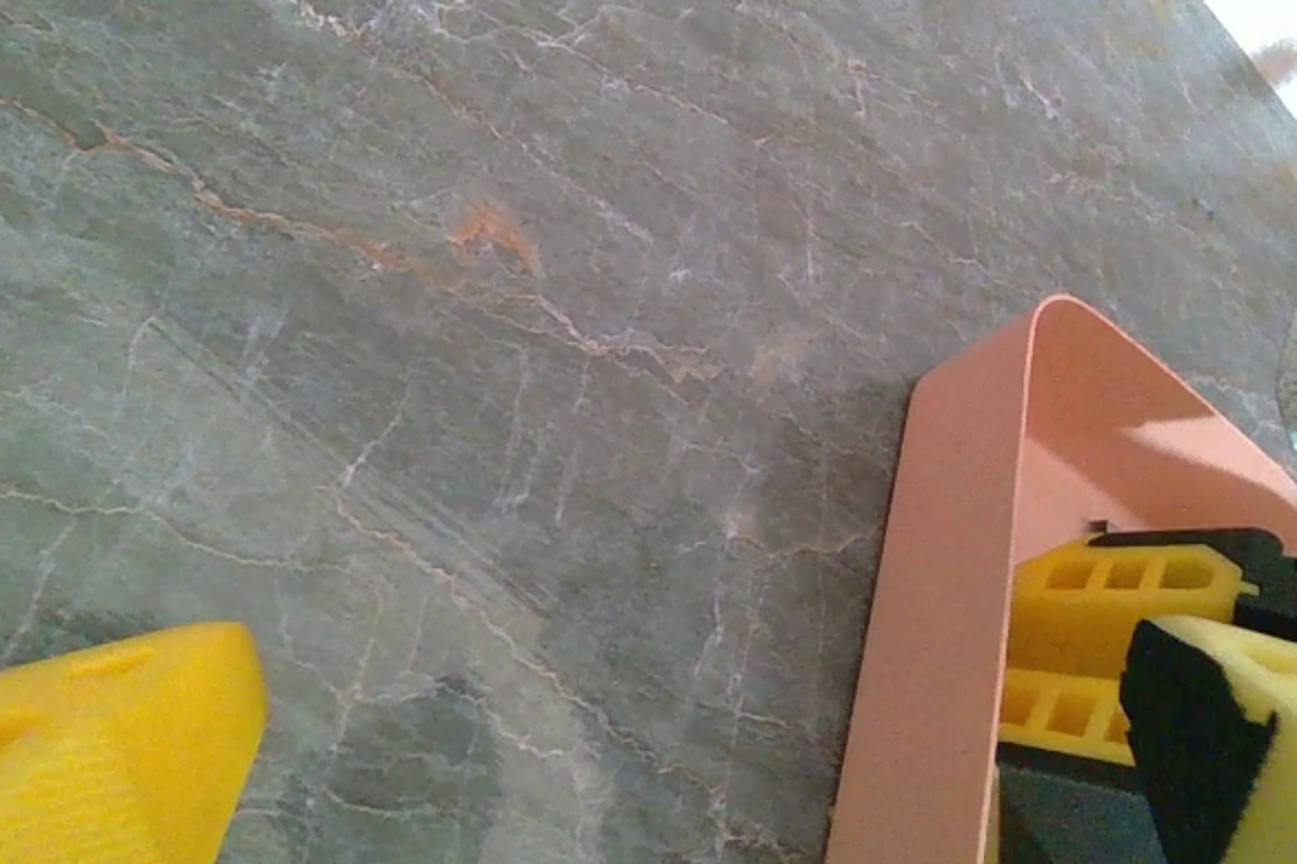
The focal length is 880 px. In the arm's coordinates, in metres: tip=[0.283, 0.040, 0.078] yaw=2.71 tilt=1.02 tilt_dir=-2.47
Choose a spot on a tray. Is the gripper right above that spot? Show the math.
Tray: pixel (933, 585)
Going straight down, the gripper lands at: (449, 686)
Error right in the image ≈ 0.094 m
Error up in the image ≈ 0.020 m
Image right, in the arm's axes = (cos(yaw), sin(yaw)) = (cos(2.71), sin(2.71)) = (-0.908, 0.418)
Image up, in the arm's axes = (-sin(yaw), cos(yaw)) = (-0.418, -0.908)
Move = error right × image right + error up × image up = 0.094 × (-0.908, 0.418) + 0.020 × (-0.418, -0.908) = (-0.094, 0.021) m
New position = tip + move = (0.283, 0.040) + (-0.094, 0.021) = (0.189, 0.061) m
Distance to move = √((-0.094)² + 0.021²) = 0.096 m
Lined up (within 0.02 m)? 0.096 ≥ 0.02, so no
